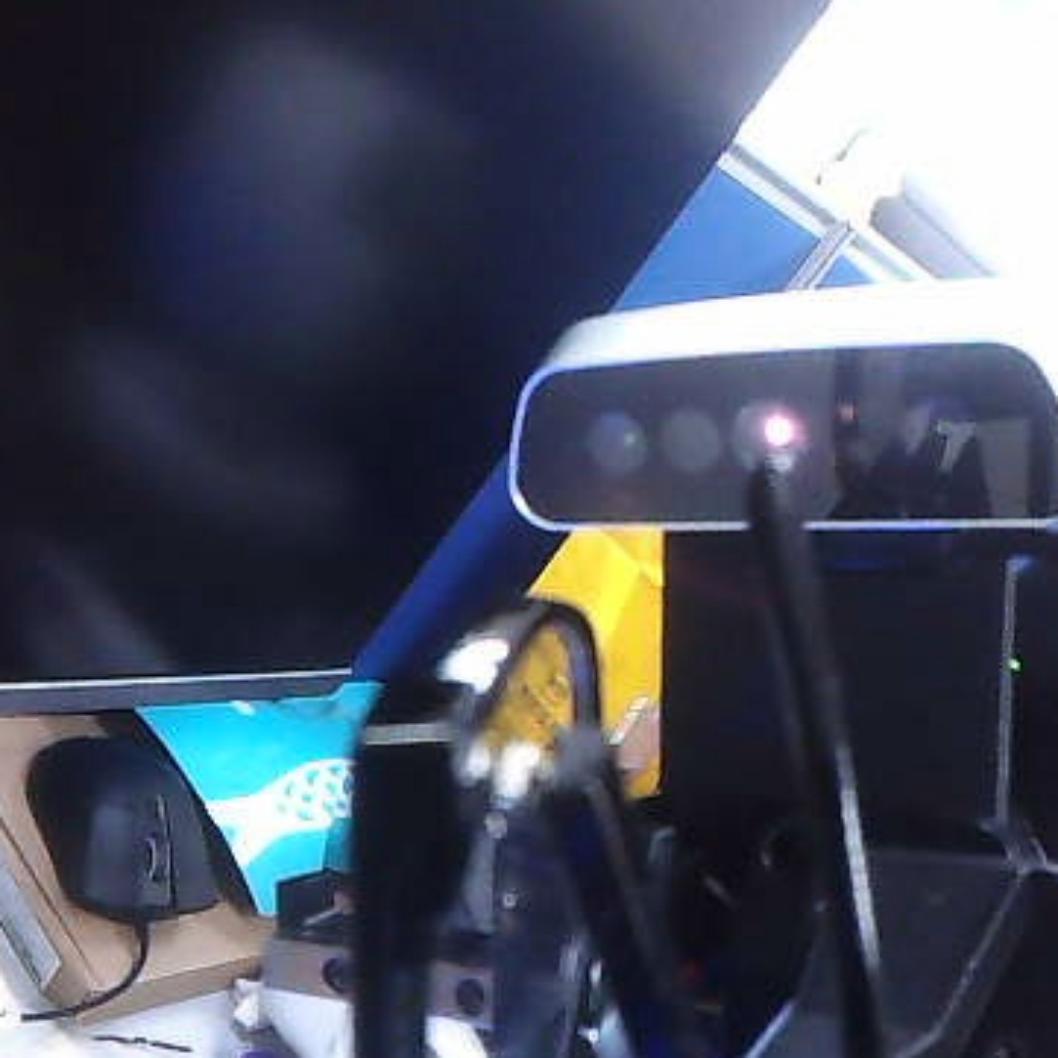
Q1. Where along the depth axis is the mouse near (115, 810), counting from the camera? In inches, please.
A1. Close to 24.8 inches.

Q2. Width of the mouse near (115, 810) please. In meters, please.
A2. Best guess: 0.072 meters.

